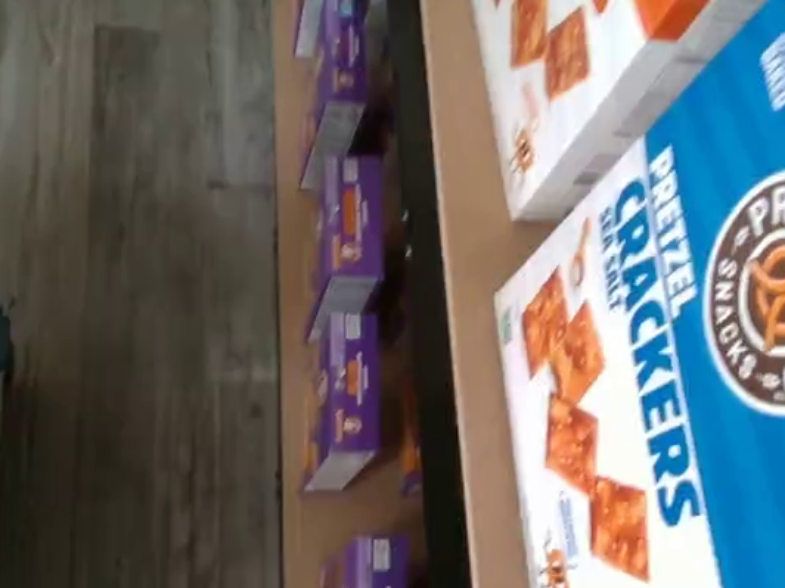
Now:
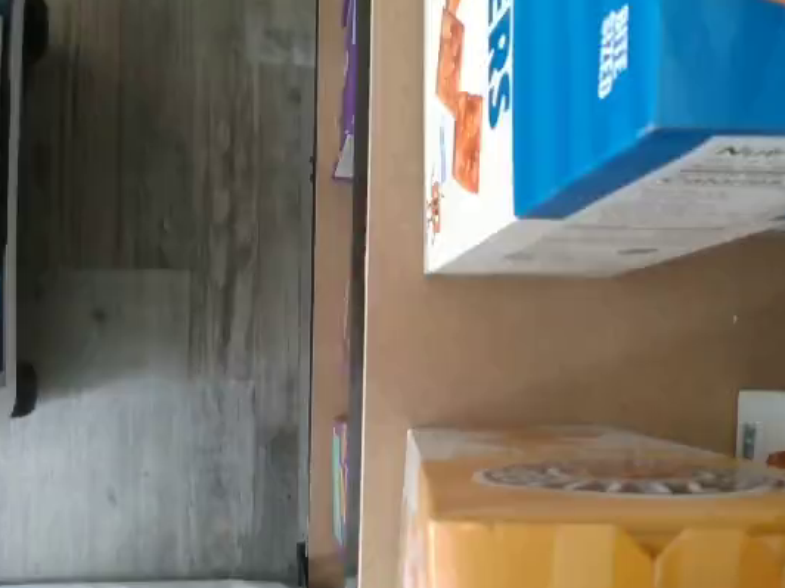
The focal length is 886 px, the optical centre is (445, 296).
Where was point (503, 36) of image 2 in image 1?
[677, 446]
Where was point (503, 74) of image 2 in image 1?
[683, 480]
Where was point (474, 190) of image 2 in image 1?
[640, 576]
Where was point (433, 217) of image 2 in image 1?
[552, 584]
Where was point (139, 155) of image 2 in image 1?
[96, 485]
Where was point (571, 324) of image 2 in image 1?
out of view
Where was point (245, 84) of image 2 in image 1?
[206, 404]
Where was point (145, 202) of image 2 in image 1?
[101, 534]
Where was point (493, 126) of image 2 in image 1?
[672, 524]
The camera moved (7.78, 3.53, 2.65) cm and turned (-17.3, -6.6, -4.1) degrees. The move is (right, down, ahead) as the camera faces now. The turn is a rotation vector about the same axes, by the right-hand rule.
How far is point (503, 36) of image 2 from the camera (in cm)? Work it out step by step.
Same point in image 1: (677, 446)
Lens distortion: small
With the camera's turn undone = (677, 446) rotated by (17.3, 6.6, 4.1) degrees = (786, 197)
Shift in x = 786 − 503 = 283 px
Pixels from centre = 786 − 445 = 341 px
Depth = (focal length × move right − pixels from centre × move ahead) / shift = (886 × 7.78 − 341 × 2.65) / 283 = (6893.08 − 903.65) / 283 = 5989.43 / 283 = 21.2 cm
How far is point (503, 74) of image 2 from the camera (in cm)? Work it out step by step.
Same point in image 1: (683, 480)
Lens distortion: small
With the camera's turn undone = (683, 480) rotated by (17.3, 6.6, 4.1) degrees = (787, 232)
Shift in x = 787 − 503 = 284 px
Pixels from centre = 787 − 445 = 342 px
Depth = (focal length × move right − pixels from centre × move ahead) / shift = (886 × 7.78 − 342 × 2.65) / 284 = (6893.08 − 906.3) / 284 = 5986.78 / 284 = 21.1 cm
